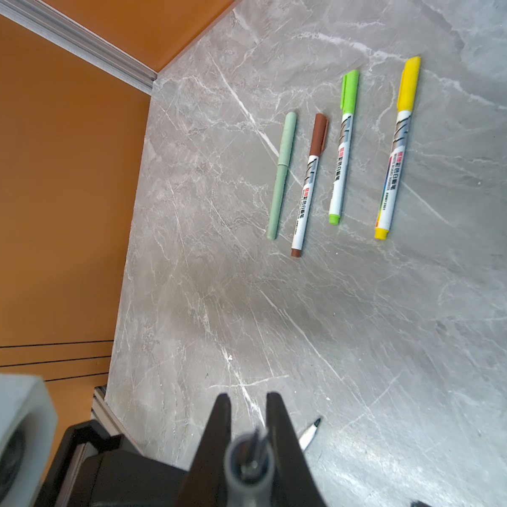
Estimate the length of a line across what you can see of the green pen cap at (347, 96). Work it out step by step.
Real size ~ 3.9 cm
Edge pixels: (346, 113), (351, 71)
Size in pixels = sqrt((351 - 346)**2 + (113 - 71)**2) = 42 px
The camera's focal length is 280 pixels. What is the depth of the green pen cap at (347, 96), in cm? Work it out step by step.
Distance = focal length * real size / size in pixels = 280 * 3.9 / 42 = 26.0 cm
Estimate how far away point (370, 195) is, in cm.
25.5
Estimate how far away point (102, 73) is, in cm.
65.9
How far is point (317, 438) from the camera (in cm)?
25.7
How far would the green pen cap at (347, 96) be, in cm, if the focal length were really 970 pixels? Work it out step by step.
Distance = focal length * real size / size in pixels = 970 * 3.9 / 42 = 90.1 cm
